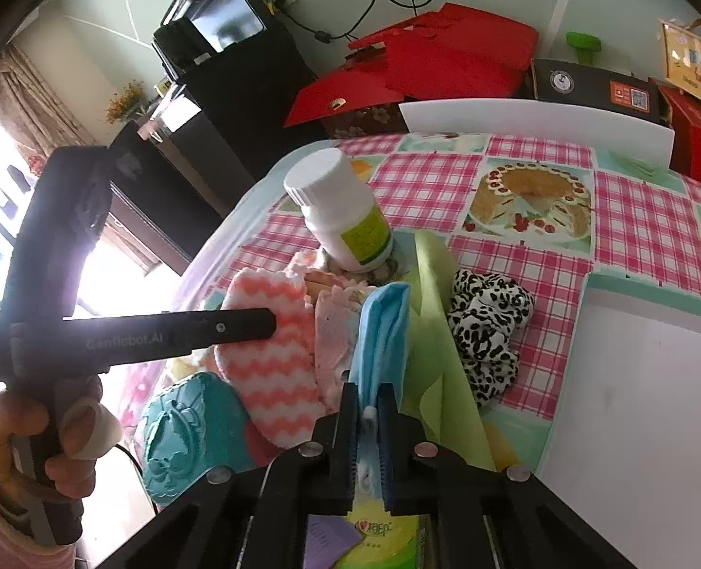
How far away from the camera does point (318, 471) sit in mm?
71

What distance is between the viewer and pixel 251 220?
0.41 m

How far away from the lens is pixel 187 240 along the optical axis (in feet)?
2.17

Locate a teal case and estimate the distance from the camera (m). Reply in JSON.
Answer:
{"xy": [183, 436], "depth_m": 0.127}

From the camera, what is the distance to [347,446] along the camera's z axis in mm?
77

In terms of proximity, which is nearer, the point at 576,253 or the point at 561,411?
the point at 561,411

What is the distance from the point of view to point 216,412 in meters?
0.14

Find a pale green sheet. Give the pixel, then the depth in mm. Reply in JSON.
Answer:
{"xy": [435, 338], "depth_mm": 157}

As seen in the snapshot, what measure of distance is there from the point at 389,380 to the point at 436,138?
1.100 ft

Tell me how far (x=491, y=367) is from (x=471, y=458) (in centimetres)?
5.2

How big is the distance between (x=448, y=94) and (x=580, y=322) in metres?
0.36

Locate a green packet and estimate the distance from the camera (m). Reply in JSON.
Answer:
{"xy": [383, 548], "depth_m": 0.108}

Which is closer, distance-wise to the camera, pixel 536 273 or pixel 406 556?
pixel 406 556

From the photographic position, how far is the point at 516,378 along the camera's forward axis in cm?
15.4

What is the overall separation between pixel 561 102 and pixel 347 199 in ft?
1.02

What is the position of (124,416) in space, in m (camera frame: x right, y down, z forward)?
(-0.325, 0.175, 0.303)

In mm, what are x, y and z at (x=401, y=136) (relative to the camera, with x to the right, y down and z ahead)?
(68, -209, 379)

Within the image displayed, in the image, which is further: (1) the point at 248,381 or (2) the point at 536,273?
(2) the point at 536,273

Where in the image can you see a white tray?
(650, 407)

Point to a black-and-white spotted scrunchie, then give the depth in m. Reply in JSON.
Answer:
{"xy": [489, 320], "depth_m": 0.147}

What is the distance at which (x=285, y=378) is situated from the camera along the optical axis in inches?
6.30

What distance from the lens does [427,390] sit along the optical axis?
0.483 ft
